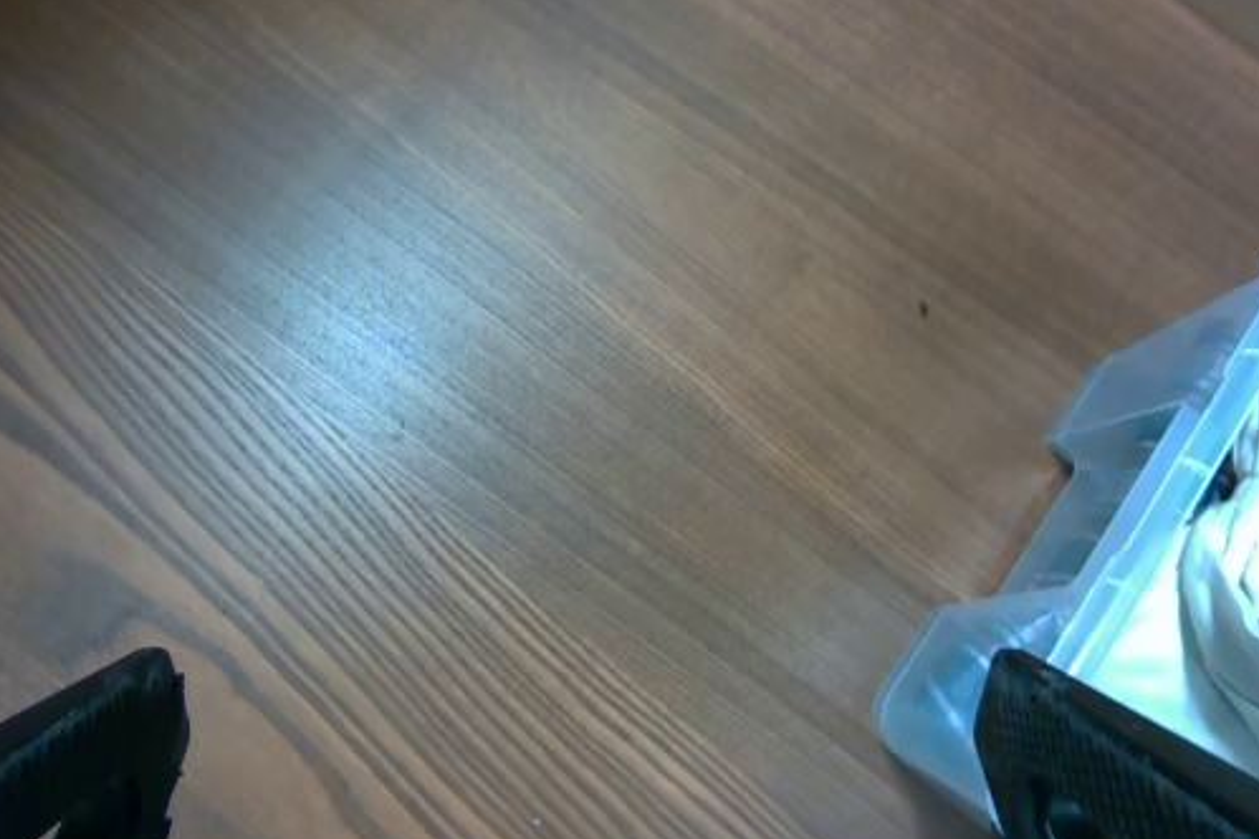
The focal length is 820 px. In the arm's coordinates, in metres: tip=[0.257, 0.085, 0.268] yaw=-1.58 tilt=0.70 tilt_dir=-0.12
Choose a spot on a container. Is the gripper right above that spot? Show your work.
Container: at (1100, 562)
Going straight down, the gripper lands at: (528, 624)
Offset right in the picture ≈ 0.196 m
Offset up in the picture ≈ 0.025 m
Picture right, in the arm's axes = (cos(yaw), sin(yaw)) = (cos(-1.58), sin(-1.58)) = (-0.009, -1.000)
Picture up, in the arm's axes = (-sin(yaw), cos(yaw)) = (1.000, -0.009)
Move = offset right × picture right + offset up × picture up = 0.196 × (-0.009, -1.000) + 0.025 × (1.000, -0.009) = (0.023, -0.196) m
Target = tip + move = (0.257, 0.085) + (0.023, -0.196) = (0.280, -0.111) m
Length of the move = √(0.023² + (-0.196)²) = 0.197 m
Lined up (within 0.02 m)? 0.197 ≥ 0.02, so no
